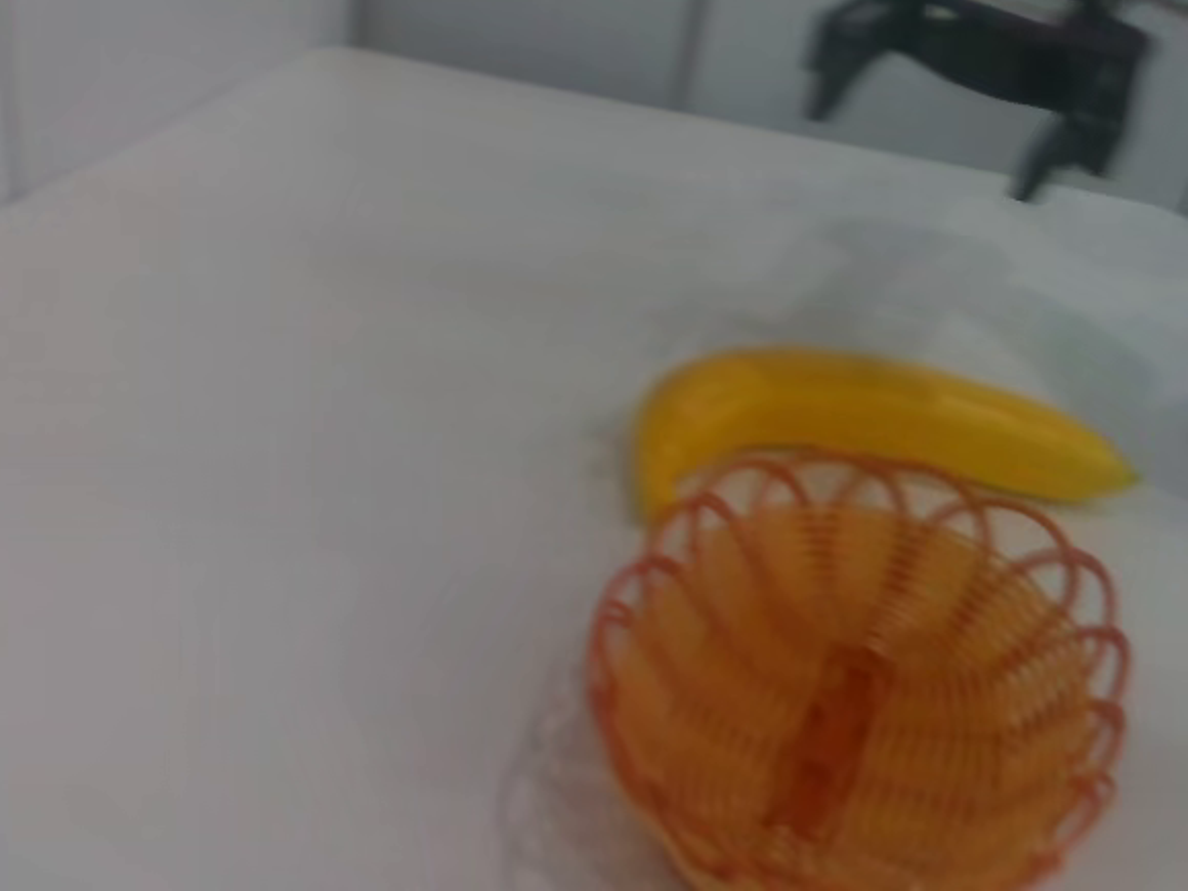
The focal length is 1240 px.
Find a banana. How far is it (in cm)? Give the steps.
Location: (861, 410)
Endpoints: (631, 437), (1073, 418)
Span in the image = √((1073 − 631)² + (437 − 418)²) = 442 px
True span ≈ 16.3 cm
Depth = focal length × true span / span in the image = 1240 × 16.3 / 442 = 45.7 cm
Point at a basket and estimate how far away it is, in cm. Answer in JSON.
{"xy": [621, 646], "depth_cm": 31.5}
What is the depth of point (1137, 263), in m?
0.65
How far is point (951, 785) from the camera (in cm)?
31.0
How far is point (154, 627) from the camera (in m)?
0.36
